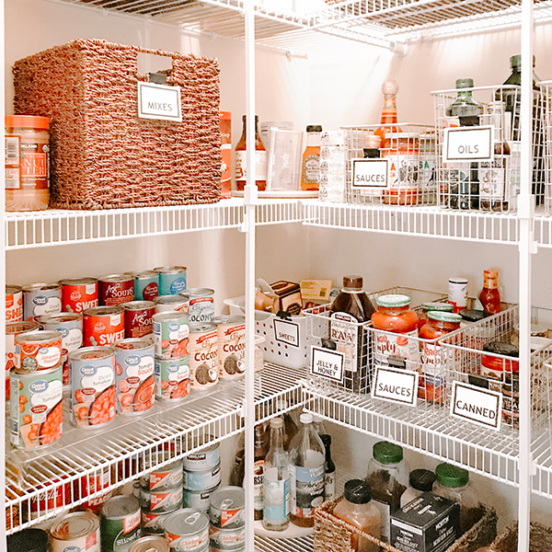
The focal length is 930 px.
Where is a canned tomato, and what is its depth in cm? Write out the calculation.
Position in the image: (36, 408)
Opposite edges: (32, 447), (40, 370)
Size in pixels = √((40 - 32)² + (447 - 370)²) = 77 px
Physical size ≈ 11.4 cm
Distance = focal length × physical size / size in pixels = 930 × 11.4 / 77 = 137.7 cm
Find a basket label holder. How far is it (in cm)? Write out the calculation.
Position in the image: (477, 405)
Opposite edges: (452, 393), (500, 417)
Size in pixels = √((500 - 452)² + (417 - 393)²) = 54 px
Physical size ≈ 8.9 cm
Distance = focal length × physical size / size in pixels = 930 × 8.9 / 54 = 153.3 cm
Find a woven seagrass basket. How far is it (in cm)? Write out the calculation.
Position in the image: (116, 128)
Opposite edges: (13, 71), (219, 174)
Size in pixels = √((219 - 13)² + (174 - 71)²) = 230 px
Physical size ≈ 36.6 cm
Distance = focal length × physical size / size in pixels = 930 × 36.6 / 230 = 148.0 cm
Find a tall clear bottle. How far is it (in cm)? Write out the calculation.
Position in the image: (306, 473)
Opposite edges: (304, 526), (307, 413)
Size in pixels = √((307 - 304)² + (526 - 413)²) = 113 px
Physical size ≈ 22.8 cm
Distance = focal length × physical size / size in pixels = 930 × 22.8 / 113 = 187.6 cm
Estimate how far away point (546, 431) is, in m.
1.536
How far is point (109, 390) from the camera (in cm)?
144.2
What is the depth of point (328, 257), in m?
2.121
